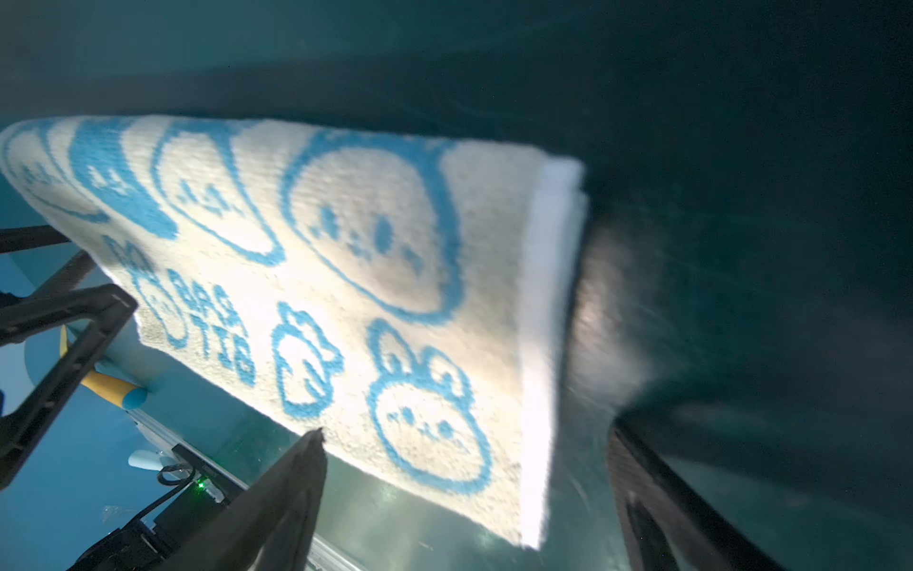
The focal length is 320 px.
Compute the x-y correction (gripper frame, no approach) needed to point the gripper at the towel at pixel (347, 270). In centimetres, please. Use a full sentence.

In the gripper's own frame, pointing the fingers straight at the towel at pixel (347, 270) calls for a shift of 3.2 cm to the left and 4.3 cm up.

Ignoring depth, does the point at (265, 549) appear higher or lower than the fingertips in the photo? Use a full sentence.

The point at (265, 549) is lower in the photo.

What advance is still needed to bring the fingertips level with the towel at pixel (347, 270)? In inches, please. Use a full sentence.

In the pointing direction, the distance still to close between the jaws and the towel at pixel (347, 270) is 1.0 in.

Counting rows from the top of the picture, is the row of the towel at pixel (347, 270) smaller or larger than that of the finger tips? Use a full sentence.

The row number is smaller for the towel at pixel (347, 270).

